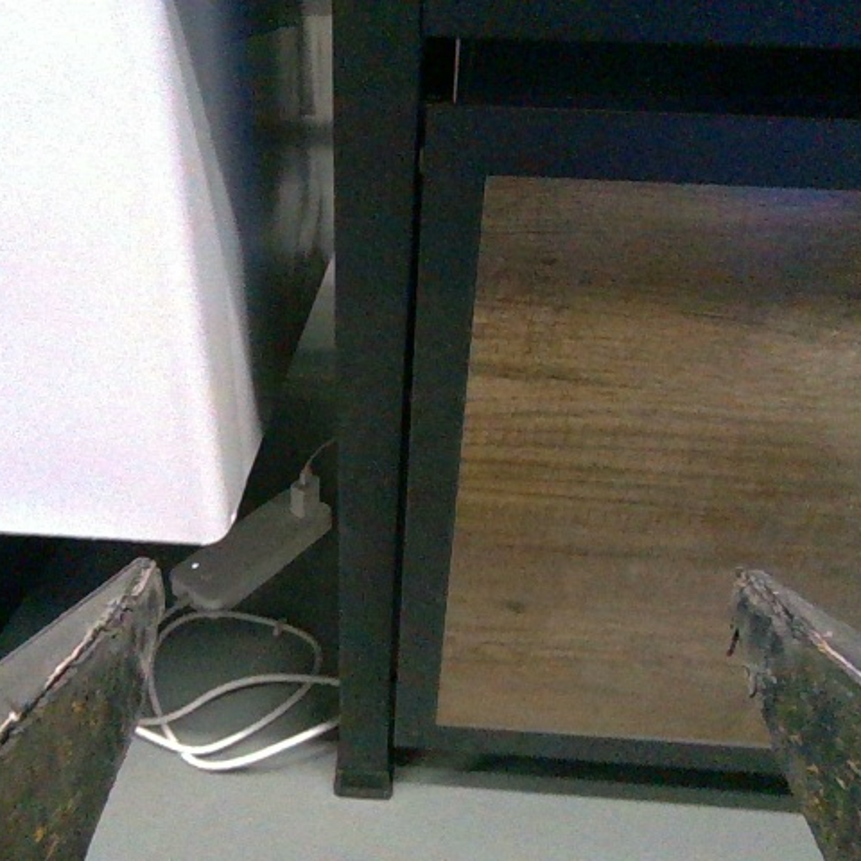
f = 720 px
Question: Work out how far left or right the wooden board located at (668,447) is from the claw. No need to be exact.
Answer: Approximately 0.15 meters right.

Question: Question for the scene: gripper goes 0.1 meters ahead in its facing direction — is the black shelf leg located at (366,447) still beyond it? Write 1 for yes and 0 for no.
Answer: 1

